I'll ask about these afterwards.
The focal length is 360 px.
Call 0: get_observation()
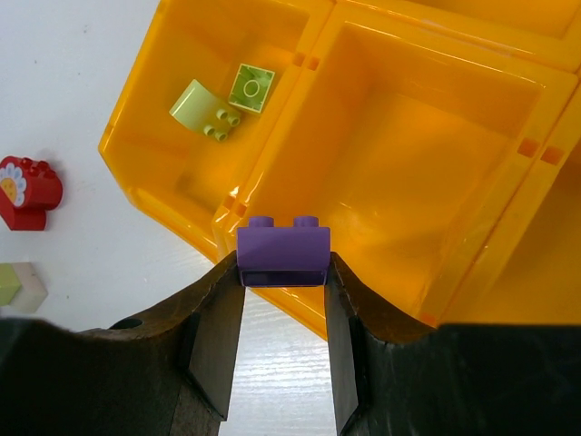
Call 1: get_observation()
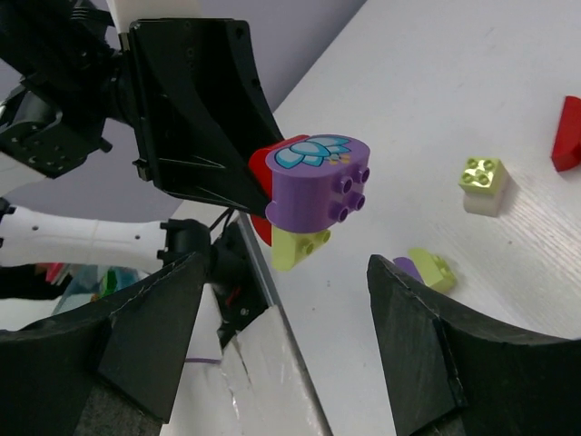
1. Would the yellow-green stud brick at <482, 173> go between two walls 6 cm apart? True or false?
true
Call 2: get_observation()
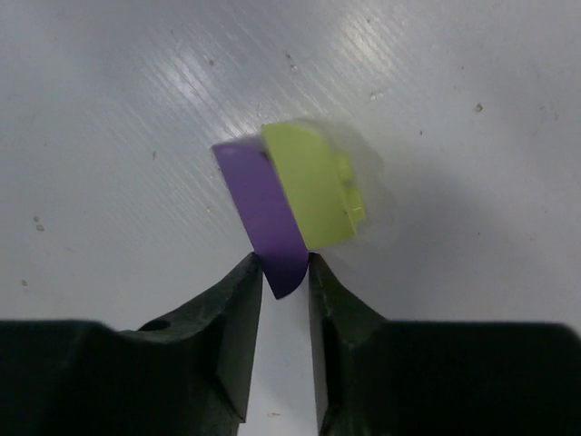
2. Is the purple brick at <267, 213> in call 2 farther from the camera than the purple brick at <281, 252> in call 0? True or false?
true
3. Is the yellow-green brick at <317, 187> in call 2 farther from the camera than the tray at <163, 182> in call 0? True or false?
false
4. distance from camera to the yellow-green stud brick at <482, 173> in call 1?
34.6 cm
